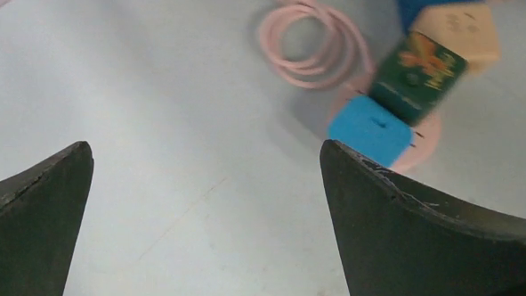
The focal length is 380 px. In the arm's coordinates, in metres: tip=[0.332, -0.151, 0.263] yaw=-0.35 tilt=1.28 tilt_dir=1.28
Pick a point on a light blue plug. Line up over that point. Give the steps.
Light blue plug: pixel (368, 131)
Going straight down, the gripper lands at: (254, 218)
Offset right in the picture ~ 0.109 m
Offset up in the picture ~ 0.068 m
Picture right, in the arm's axes = (cos(yaw), sin(yaw)) = (cos(-0.35), sin(-0.35)) = (0.939, -0.343)
Picture up, in the arm's axes = (-sin(yaw), cos(yaw)) = (0.343, 0.939)
Move = offset right * picture right + offset up * picture up = 0.109 * (0.939, -0.343) + 0.068 * (0.343, 0.939) = (0.126, 0.026) m
Target = tip + move = (0.332, -0.151) + (0.126, 0.026) = (0.458, -0.125) m
Length of the move = sqrt(0.126**2 + 0.026**2) = 0.129 m
Lined up before the move (within 0.02 m)? 0.129 >= 0.02, so no
